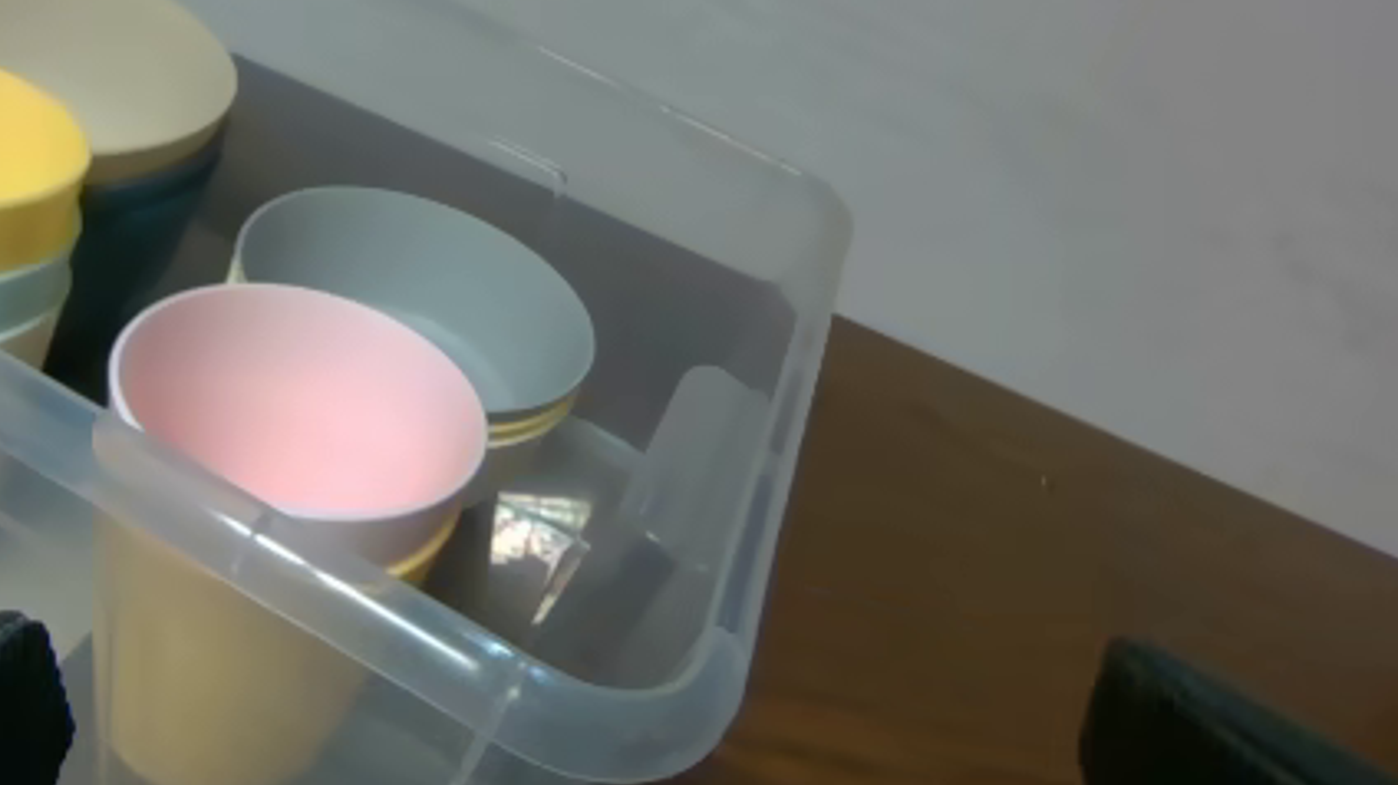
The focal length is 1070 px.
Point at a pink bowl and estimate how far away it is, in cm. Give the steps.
Position in the image: (278, 380)
Edges: (148, 307), (463, 487)
Apparent size = √((463 - 148)² + (487 - 307)²) = 363 px
True size ≈ 7.1 cm
Depth = focal length × true size / apparent size = 1070 × 7.1 / 363 = 20.9 cm
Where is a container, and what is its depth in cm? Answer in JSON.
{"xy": [548, 681], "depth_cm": 13.5}
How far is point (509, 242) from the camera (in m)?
0.381
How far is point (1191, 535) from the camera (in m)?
0.530
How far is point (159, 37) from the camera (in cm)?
38.5
